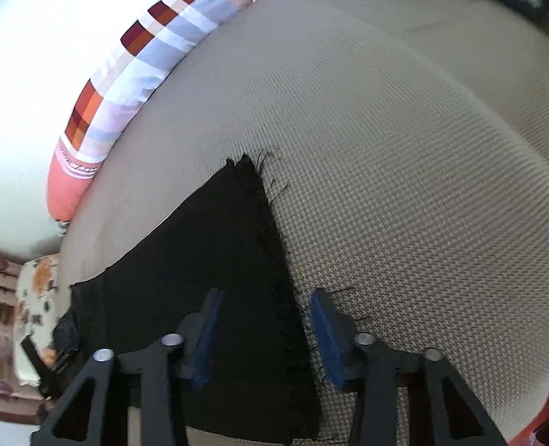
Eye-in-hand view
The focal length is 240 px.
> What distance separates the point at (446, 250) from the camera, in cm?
I'd estimate 9.0 cm.
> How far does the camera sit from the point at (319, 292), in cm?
Around 10.6 cm.
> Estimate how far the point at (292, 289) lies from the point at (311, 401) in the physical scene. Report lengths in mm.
Looks like 64 mm.
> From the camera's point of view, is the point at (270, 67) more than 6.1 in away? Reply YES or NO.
YES.
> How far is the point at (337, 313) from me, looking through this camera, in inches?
Approximately 3.6 in.
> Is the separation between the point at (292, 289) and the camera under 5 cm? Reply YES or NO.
NO.
